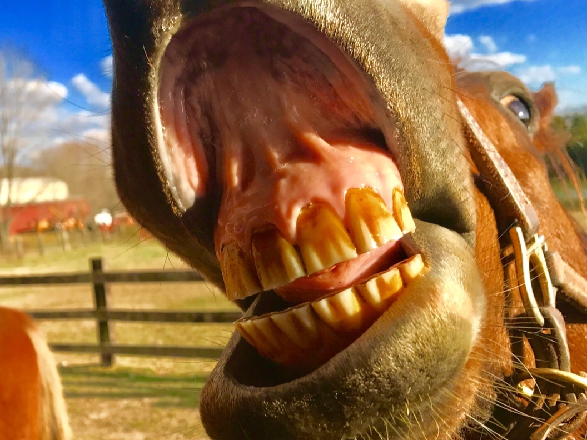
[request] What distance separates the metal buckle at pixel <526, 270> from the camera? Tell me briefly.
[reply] Looks like 32.8 cm.
